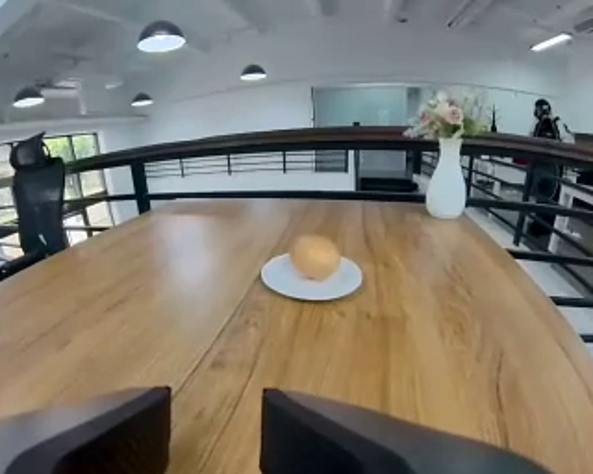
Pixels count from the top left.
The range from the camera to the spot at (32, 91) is 300.1 centimetres.
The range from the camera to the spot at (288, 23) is 508.0 centimetres.
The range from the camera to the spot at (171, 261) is 49.3 centimetres.
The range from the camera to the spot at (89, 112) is 451.0 centimetres.
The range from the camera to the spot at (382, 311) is 36.8 centimetres.
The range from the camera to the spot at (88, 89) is 436.2 centimetres.
